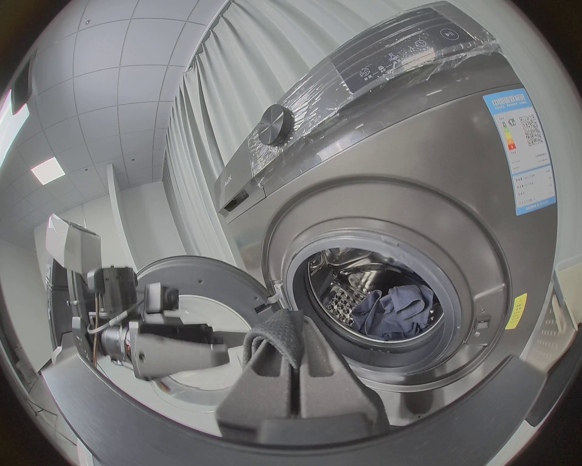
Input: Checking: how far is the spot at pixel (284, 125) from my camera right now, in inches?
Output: 7.0
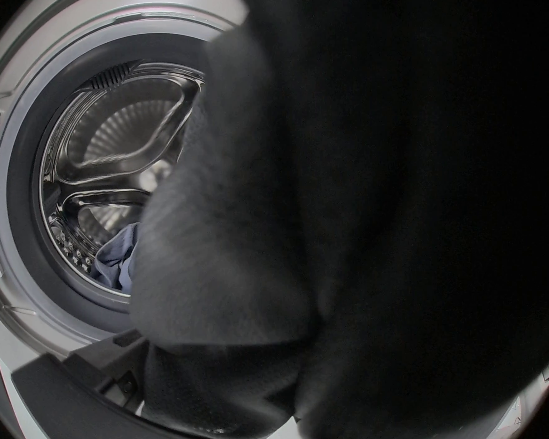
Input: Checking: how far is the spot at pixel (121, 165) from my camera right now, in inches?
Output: 9.7
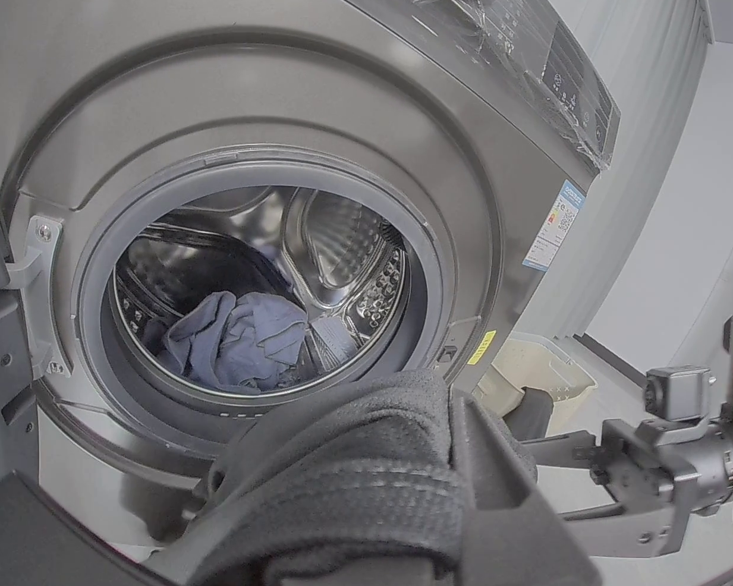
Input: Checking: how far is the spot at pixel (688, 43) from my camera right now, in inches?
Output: 35.5
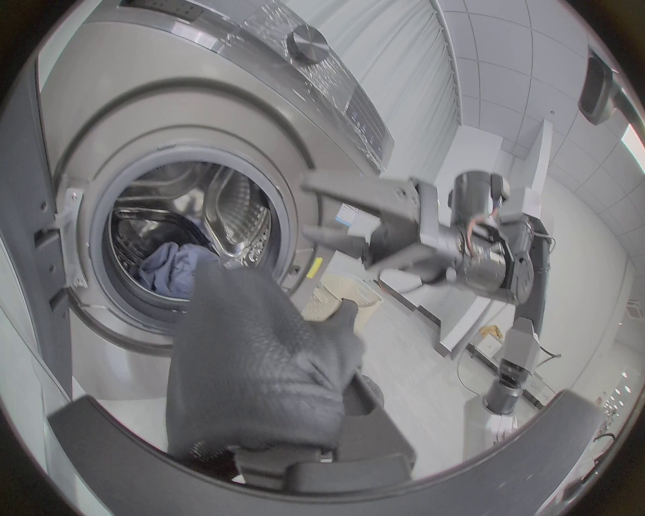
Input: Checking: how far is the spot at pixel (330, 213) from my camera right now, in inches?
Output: 13.6
